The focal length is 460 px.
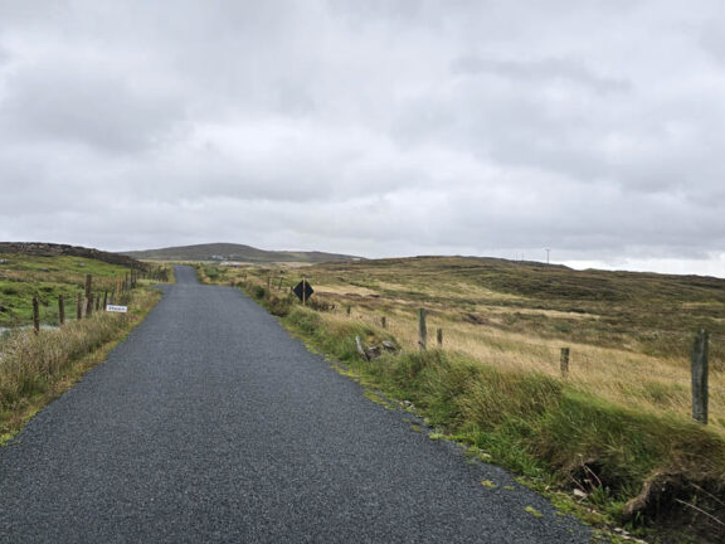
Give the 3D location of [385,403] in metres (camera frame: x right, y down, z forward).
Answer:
(0.43, 2.52, 8.76)

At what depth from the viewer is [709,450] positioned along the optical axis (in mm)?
4852

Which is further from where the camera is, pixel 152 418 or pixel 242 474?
pixel 152 418

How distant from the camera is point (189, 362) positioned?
1217cm

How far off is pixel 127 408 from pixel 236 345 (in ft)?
23.5

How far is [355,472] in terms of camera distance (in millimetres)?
5446

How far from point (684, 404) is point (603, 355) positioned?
13.7 metres

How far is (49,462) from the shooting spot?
5.46 m

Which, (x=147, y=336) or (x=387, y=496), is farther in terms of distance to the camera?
(x=147, y=336)

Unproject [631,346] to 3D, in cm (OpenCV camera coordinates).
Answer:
(1377, 387, 2396)

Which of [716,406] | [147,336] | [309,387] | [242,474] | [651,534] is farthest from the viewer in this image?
[147,336]

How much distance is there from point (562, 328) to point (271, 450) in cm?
2943

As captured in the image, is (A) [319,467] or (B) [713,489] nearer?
(B) [713,489]

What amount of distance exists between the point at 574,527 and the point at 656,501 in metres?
0.86

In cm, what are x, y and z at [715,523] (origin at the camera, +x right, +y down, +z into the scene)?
(310, 221, 413)

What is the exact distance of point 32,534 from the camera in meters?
3.94

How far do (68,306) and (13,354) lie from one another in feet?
80.0

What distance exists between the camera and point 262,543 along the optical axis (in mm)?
3879

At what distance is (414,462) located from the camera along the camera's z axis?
5.85m

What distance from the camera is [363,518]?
14.4ft

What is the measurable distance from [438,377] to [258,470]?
4544 millimetres

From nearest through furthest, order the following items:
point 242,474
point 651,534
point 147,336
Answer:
point 651,534 → point 242,474 → point 147,336

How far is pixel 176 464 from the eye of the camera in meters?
5.54
